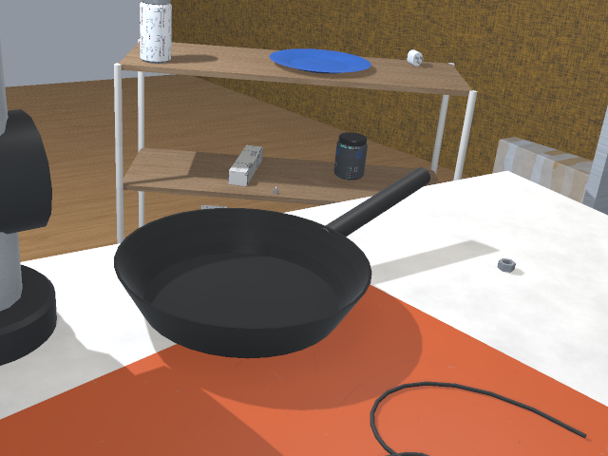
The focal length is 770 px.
Please tell me the depth of the pan near 251,275 as seen from the camera. (Unit: centimeters) Tell me briefly.

I'd say 77.7 cm.

Estimate the true distance between the pan near 251,275 and point 313,294. (Unit: centimeters) Tell me briefly.

Around 6.9 cm, point to point.

Distance of point 313,294 from the lens in centimeters? Tell me briefly.

Estimated at 75.3 cm.

Camera-to-point 65,424 range in centimeters? Tell me briefly.

55.4 cm from the camera.

Quick one: depth of point 396,330 in centimeters? Tell me briefly.

71.4 cm, roughly.

